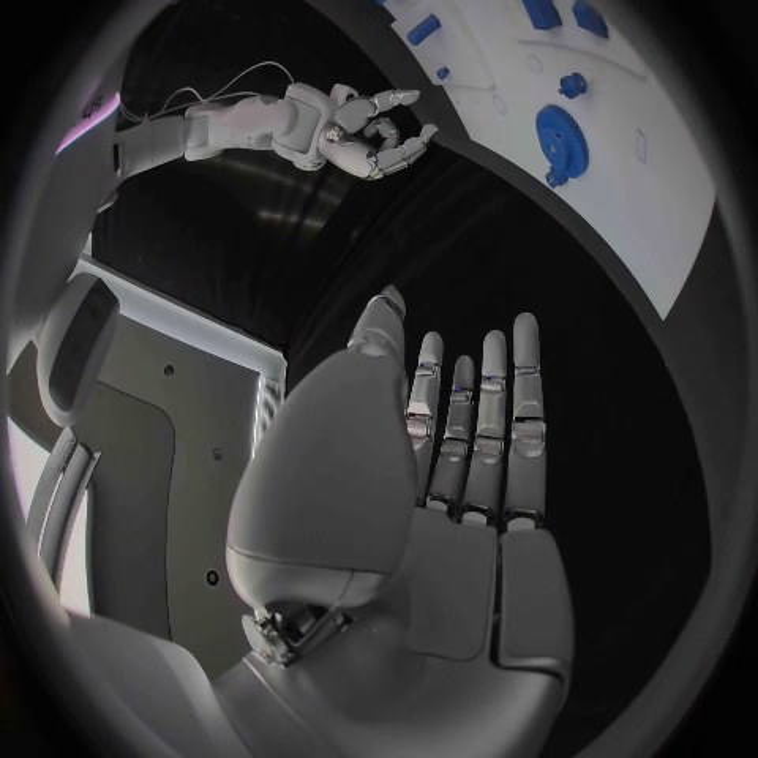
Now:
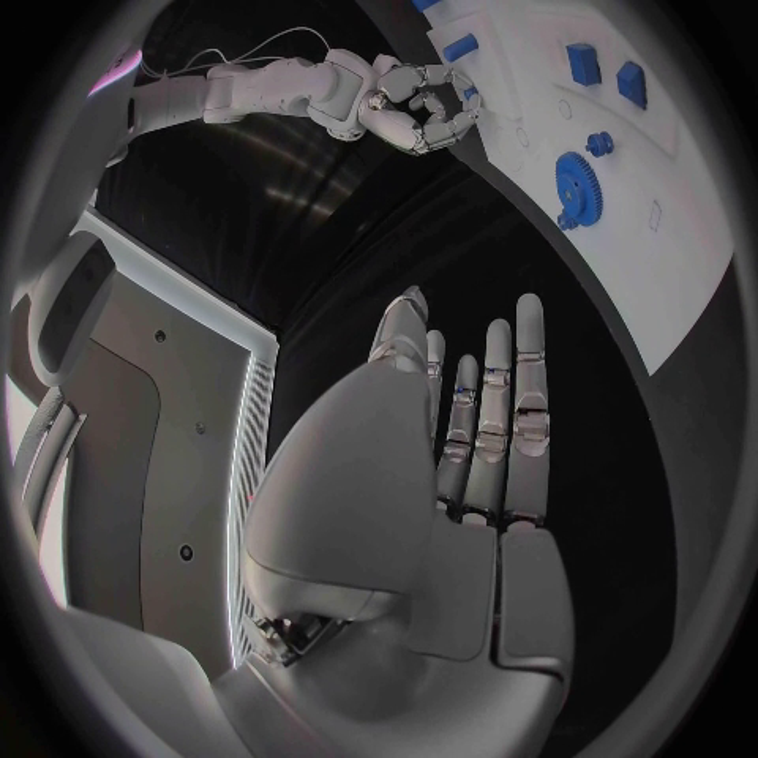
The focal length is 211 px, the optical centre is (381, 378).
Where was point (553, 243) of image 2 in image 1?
[546, 207]
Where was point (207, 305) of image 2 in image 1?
[212, 334]
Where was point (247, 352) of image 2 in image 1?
[256, 374]
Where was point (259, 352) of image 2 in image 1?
[268, 372]
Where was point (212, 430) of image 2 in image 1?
[228, 455]
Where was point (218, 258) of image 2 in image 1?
[218, 286]
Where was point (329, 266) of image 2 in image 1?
[327, 276]
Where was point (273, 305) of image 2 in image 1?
[277, 324]
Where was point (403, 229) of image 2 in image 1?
[396, 227]
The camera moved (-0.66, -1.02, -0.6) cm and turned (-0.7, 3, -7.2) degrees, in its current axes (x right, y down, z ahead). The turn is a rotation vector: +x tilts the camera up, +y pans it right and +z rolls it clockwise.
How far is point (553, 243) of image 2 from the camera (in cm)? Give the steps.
In image 1: (546, 207)
Lens distortion: too large to triangulate
Depth ≈ 22.3 cm
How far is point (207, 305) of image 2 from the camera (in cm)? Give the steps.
In image 1: (212, 334)
Lens distortion: too large to triangulate
Depth ≈ 129.2 cm
